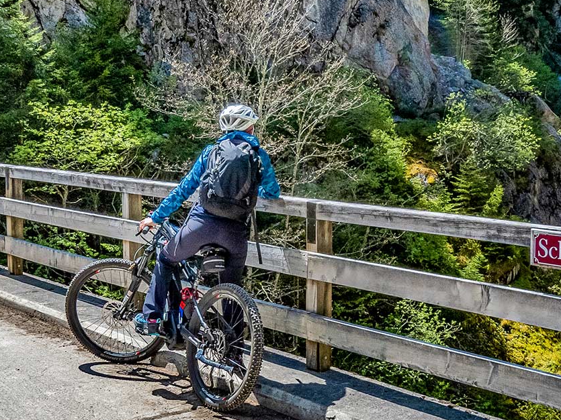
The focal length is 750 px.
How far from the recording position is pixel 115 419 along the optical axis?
15.2 feet

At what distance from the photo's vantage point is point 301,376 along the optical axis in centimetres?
511

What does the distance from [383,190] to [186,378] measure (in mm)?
22428

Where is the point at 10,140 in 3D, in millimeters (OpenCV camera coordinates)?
(-8570, -2235, 25290)

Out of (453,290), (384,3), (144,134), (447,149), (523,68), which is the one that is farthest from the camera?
(523,68)

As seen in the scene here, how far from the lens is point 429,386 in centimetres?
1875

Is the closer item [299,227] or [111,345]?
[111,345]

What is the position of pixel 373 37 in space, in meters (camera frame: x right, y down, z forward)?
(4.58, -8.46, 36.48)

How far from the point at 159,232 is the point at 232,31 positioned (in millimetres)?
27851

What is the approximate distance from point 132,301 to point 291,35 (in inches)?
959

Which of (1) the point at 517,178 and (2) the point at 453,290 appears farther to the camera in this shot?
(1) the point at 517,178

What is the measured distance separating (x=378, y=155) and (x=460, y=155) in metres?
5.75

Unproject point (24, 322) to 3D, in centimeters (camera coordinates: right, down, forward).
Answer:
(-226, 101, 703)

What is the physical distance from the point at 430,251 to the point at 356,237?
9.92 ft

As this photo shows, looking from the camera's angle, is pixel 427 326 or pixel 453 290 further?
pixel 427 326

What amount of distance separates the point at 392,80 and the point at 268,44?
1310 cm

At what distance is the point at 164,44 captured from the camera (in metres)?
31.7

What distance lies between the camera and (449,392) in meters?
19.1

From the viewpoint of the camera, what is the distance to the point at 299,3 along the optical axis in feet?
110

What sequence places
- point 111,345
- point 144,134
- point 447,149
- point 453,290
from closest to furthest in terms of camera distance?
1. point 453,290
2. point 111,345
3. point 144,134
4. point 447,149

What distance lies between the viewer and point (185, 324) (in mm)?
5094

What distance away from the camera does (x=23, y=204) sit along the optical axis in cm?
811

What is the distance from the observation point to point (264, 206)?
5325mm
